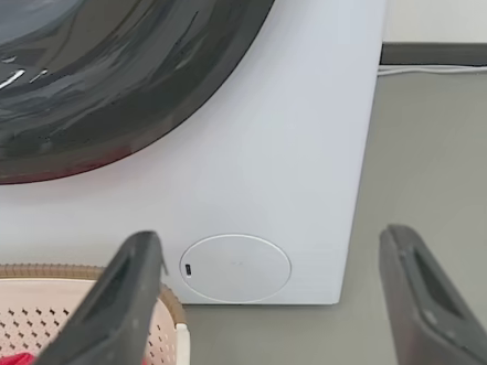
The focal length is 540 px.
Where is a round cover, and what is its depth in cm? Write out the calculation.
Position in the image: (237, 268)
Endpoints: (181, 268), (290, 268)
Span in pixels = 290 - 181 = 109 px
Physical span ≈ 10.1 cm
Depth = focal length · physical span / span in pixels = 540 · 10.1 / 109 = 50.0 cm
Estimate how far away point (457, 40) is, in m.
0.771
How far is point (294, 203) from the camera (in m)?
0.446
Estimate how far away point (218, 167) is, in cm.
42.4
